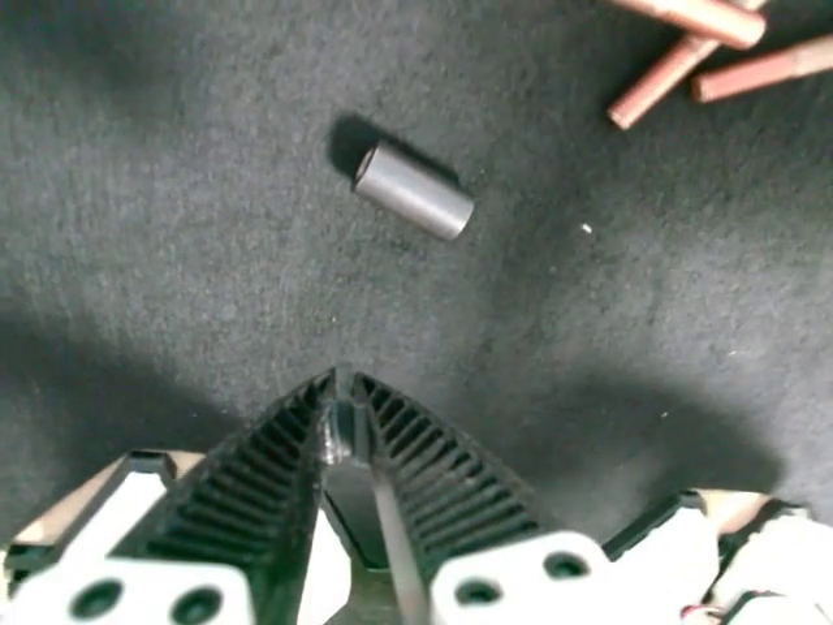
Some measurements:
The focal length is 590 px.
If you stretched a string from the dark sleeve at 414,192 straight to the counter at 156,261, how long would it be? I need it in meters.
0.086
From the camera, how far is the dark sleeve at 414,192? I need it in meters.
0.175
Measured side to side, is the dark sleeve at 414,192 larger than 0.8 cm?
Yes.
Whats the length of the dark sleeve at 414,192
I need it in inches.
1.4
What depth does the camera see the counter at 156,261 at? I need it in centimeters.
19.0
